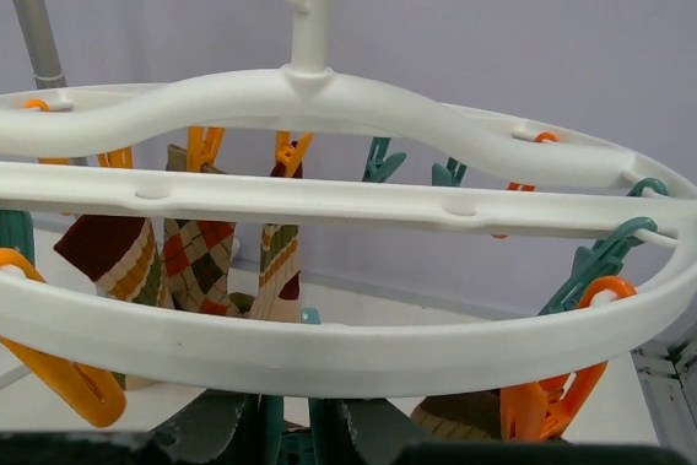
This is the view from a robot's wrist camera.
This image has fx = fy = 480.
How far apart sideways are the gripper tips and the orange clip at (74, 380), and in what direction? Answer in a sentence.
The lateral shift required before the jaws line up with the orange clip at (74, 380) is 6.6 centimeters left.
